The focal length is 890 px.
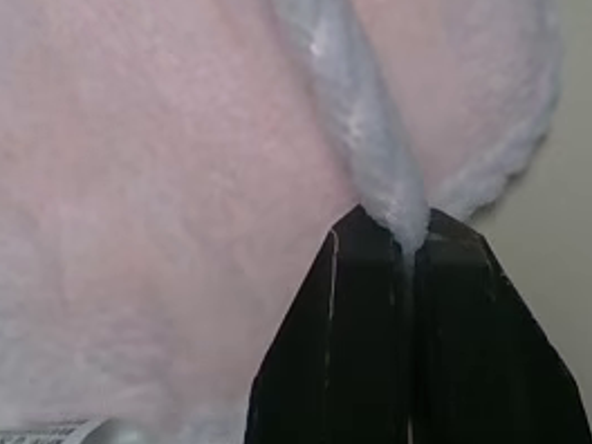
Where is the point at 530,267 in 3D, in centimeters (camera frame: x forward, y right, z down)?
(16.2, 4.3, 0.8)

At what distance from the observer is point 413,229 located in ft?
0.40

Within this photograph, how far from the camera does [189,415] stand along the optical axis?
132 millimetres

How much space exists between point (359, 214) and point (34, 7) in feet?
0.20

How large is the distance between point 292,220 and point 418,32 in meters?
0.05

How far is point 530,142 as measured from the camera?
16.3cm

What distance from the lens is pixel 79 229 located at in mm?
134

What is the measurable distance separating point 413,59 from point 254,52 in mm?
35

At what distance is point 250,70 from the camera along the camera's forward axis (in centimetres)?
13.9

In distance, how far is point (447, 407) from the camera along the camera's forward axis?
0.284 feet

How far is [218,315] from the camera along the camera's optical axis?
134 mm

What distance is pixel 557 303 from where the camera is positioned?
0.16 meters

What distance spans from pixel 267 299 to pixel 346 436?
0.173 ft

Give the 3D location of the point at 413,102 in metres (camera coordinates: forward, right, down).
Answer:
(0.158, 0.021, -0.022)

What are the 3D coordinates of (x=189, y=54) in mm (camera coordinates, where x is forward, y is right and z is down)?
(138, -17, -27)

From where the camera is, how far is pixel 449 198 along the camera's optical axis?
156 mm
